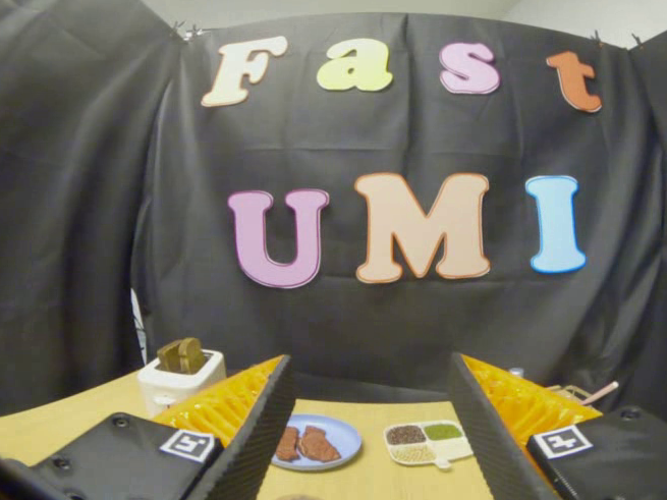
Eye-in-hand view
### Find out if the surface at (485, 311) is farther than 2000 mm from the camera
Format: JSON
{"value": false}

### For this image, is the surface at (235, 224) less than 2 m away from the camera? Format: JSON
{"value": true}

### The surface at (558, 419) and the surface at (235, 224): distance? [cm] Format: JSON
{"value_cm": 94.4}

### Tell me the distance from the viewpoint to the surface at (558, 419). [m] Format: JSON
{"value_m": 0.075}

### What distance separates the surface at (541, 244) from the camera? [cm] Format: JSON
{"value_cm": 73.5}

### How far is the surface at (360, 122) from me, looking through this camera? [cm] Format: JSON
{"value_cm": 86.9}

